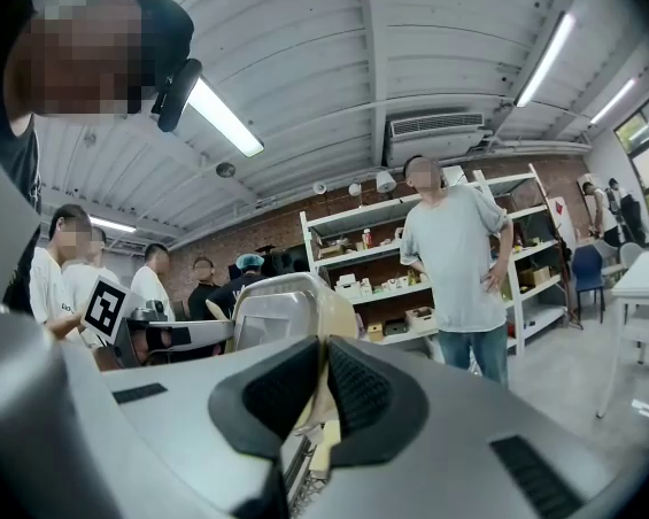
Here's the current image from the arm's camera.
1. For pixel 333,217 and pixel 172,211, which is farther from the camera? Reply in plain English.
Checking pixel 333,217 against pixel 172,211, the farther from the camera turns out to be pixel 172,211.
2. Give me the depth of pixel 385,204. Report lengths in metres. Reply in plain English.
The z-distance from the camera to pixel 385,204 is 1.55 m.
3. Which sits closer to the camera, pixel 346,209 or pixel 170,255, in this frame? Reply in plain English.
Comparing pixel 346,209 with pixel 170,255, the nearer to the camera is pixel 346,209.
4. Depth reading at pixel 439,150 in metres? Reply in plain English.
The range from the camera to pixel 439,150 is 1.77 m.
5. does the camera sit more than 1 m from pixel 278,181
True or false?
True.
